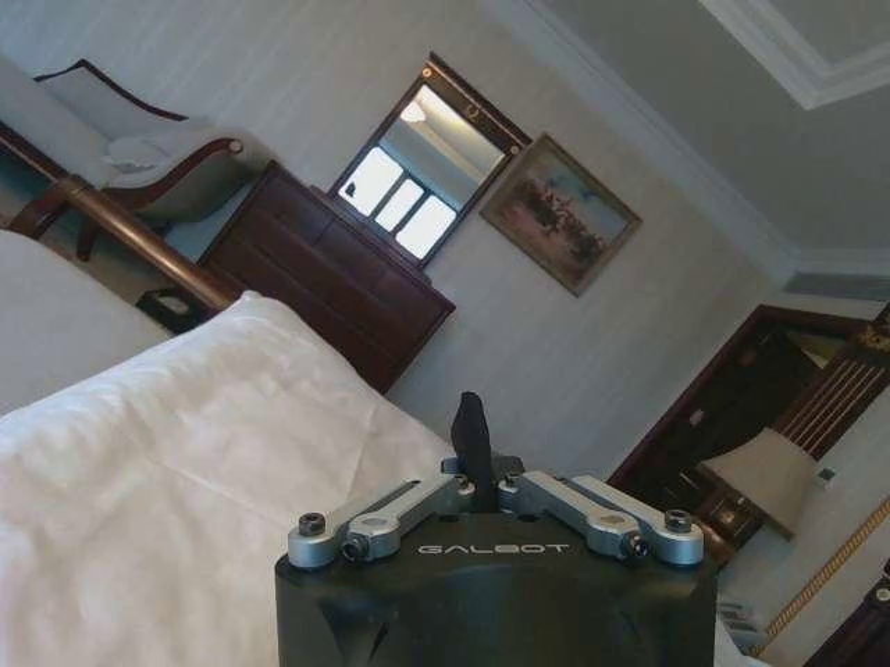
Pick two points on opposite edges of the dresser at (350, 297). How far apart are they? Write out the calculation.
True size: about 113.1 cm
Opposite edges: (236, 214), (421, 349)
Apparent size = sqrt((421 - 236)^2 + (349 - 214)^2) = 229 px
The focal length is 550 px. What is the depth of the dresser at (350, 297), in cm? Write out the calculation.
Depth = focal length * true size / apparent size = 550 * 113.1 / 229 = 271.6 cm
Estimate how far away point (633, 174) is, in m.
3.29
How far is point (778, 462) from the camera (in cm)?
215.6
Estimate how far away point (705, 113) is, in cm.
285.5
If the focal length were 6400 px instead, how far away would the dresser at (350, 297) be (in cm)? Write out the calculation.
Depth = focal length * true size / apparent size = 6400 * 113.1 / 229 = 3160.9 cm
